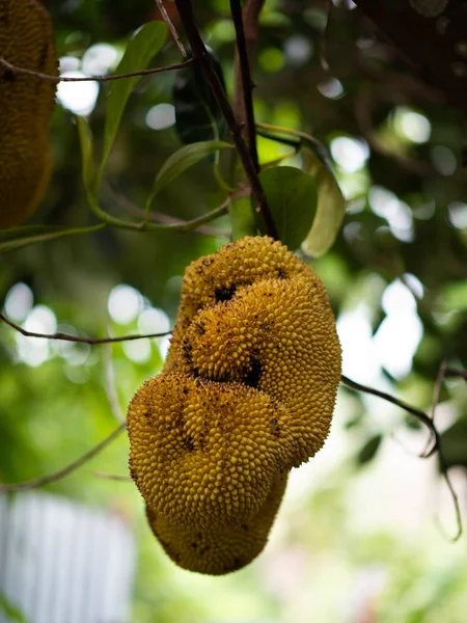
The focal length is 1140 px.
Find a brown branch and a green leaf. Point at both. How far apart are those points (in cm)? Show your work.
Brown branch: pixel (423, 455), depth ≈ 119.2 cm
Green leaf: pixel (125, 86), depth ≈ 111.0 cm
Offset in the image plane ≈ 47.7 cm
Depth offset = 119.2 - 111.0 = 8.2 cm
Total distance = √(offset in the image plane² + depth offset²) = √(47.7² + 8.2²) = 48.4 cm
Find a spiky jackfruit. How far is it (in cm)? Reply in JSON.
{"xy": [234, 400], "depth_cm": 93.0}
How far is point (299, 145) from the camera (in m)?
1.171
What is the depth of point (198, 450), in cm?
92.0
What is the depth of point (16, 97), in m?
1.148
